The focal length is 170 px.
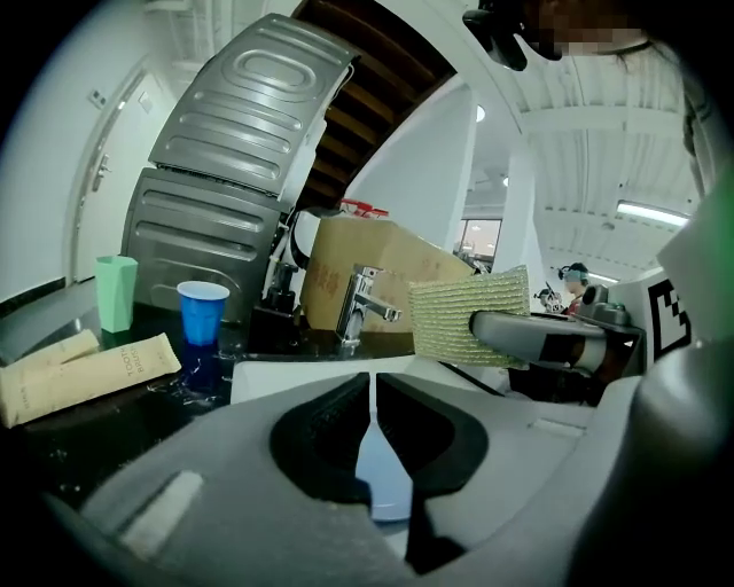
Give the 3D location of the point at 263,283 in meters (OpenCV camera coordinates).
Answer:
(-0.346, -0.015, 0.513)

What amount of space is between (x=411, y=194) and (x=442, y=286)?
1.250 m

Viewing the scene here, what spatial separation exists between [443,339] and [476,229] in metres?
4.535

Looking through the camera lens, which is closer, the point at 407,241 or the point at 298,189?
the point at 407,241

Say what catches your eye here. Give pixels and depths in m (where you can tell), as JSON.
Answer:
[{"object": "blue cup", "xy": [203, 313]}, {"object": "plate", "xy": [384, 487]}, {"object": "scrubber", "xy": [443, 321], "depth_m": 0.150}, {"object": "faucet", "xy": [361, 302], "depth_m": 0.332}]

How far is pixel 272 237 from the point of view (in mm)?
492

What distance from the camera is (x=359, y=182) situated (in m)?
1.854

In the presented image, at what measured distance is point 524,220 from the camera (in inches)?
45.76

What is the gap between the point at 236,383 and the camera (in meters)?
0.190

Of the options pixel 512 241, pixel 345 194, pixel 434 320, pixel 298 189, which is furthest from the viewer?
pixel 345 194

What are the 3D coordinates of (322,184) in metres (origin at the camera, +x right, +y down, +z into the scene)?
(-0.566, -1.267, 1.877)

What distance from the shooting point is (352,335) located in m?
0.364

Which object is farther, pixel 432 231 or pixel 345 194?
pixel 345 194

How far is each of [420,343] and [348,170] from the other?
2.134m

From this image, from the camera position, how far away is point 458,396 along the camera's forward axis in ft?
0.212

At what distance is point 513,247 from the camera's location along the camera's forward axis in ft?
4.068

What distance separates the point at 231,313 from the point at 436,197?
1202mm

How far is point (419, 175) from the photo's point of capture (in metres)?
1.122
